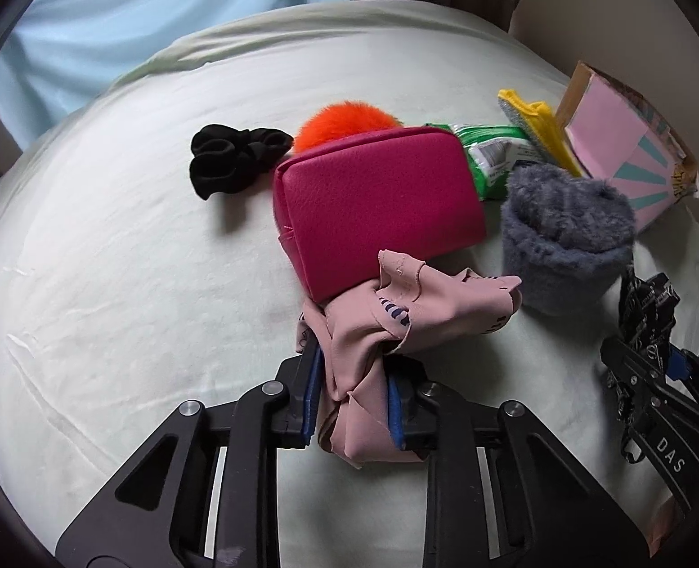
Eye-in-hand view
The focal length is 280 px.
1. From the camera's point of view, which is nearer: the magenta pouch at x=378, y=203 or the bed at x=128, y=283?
the magenta pouch
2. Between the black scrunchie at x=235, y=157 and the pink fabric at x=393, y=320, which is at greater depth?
the black scrunchie
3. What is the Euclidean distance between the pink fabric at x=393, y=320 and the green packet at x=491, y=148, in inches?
~5.1 in
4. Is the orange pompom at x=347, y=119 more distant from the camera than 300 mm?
nope
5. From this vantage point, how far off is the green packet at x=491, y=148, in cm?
~13.8 cm
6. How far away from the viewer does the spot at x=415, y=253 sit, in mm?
~106 mm
